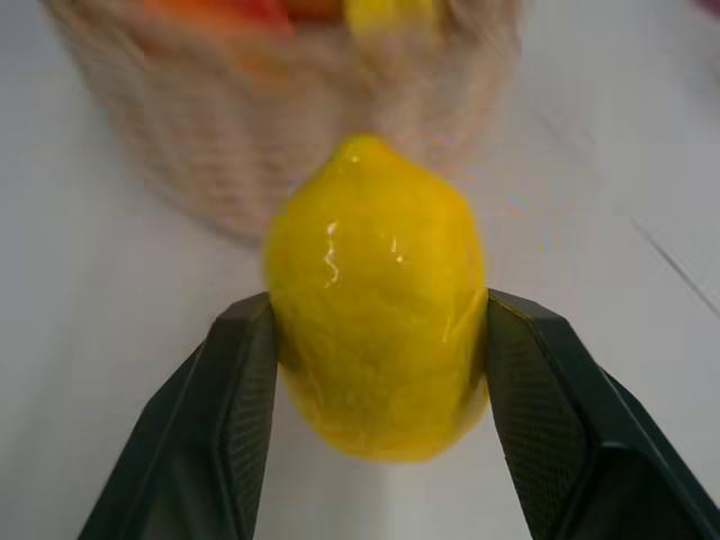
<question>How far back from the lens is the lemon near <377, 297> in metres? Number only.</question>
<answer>0.078</answer>
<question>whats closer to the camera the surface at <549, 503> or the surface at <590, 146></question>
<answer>surface at <549, 503></answer>
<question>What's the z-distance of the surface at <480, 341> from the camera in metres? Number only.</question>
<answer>0.088</answer>
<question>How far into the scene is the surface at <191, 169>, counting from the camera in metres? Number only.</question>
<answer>0.172</answer>
